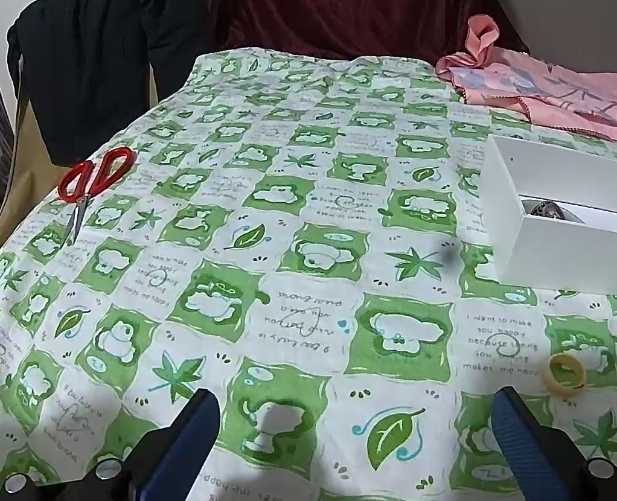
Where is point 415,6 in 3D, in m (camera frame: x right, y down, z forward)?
(0.147, -0.380, 0.465)

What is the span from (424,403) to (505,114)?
34.6 centimetres

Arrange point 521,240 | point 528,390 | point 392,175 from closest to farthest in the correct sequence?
point 528,390 < point 521,240 < point 392,175

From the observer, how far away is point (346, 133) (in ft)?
1.05

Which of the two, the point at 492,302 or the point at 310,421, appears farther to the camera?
the point at 492,302

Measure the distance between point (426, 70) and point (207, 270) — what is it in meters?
0.43

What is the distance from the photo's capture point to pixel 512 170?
224 mm

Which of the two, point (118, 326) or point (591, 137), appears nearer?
point (118, 326)

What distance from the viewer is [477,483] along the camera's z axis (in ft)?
0.34

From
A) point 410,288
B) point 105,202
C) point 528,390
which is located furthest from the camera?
point 105,202

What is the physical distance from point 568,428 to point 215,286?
0.18 metres

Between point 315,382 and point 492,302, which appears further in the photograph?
point 492,302

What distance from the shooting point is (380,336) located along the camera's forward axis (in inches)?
6.25

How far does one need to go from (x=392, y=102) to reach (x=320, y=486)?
37.5 centimetres

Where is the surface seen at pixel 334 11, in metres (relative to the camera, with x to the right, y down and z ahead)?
(0.029, -0.388, 0.511)

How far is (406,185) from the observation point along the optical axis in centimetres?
24.9

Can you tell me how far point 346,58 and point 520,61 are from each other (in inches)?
12.75

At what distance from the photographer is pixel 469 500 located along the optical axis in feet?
0.33

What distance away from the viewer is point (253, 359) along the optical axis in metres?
0.16

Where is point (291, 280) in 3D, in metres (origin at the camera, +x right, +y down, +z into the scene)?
(-0.009, 0.015, 0.190)

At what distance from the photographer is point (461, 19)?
1.473 feet

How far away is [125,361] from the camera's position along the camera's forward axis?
161mm

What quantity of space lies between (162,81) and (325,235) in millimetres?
701
